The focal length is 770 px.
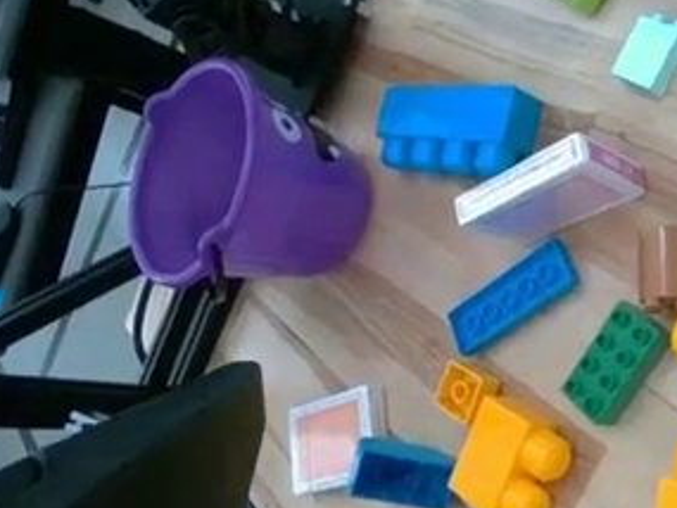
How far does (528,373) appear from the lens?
475 mm

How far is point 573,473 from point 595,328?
3.41 inches

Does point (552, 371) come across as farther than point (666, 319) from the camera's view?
Yes

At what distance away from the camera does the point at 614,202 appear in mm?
442

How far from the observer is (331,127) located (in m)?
0.691

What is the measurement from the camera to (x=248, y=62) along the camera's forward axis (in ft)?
2.367

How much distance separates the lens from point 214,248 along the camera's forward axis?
20.80 inches

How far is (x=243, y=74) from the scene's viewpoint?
552 millimetres

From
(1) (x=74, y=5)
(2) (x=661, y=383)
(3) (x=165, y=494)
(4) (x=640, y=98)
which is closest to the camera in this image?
(3) (x=165, y=494)

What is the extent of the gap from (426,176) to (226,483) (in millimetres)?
499

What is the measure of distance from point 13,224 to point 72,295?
1.287ft

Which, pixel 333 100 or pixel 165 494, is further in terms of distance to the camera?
pixel 333 100

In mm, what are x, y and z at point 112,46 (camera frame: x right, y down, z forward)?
(-269, -255, 1013)

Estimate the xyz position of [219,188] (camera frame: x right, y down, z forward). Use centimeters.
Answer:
(-9.1, -5.2, 64.5)

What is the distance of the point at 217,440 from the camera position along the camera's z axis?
95 mm

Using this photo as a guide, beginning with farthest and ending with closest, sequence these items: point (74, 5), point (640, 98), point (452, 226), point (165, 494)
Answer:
1. point (74, 5)
2. point (452, 226)
3. point (640, 98)
4. point (165, 494)

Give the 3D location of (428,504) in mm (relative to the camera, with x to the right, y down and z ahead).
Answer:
(58, 160, 487)

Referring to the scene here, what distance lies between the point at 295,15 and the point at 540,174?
34.7 centimetres

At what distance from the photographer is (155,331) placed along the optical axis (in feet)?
2.735

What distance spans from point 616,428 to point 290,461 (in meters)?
0.306

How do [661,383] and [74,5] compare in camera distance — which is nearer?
[661,383]

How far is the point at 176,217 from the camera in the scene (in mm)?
635

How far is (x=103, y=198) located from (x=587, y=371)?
81.4 centimetres
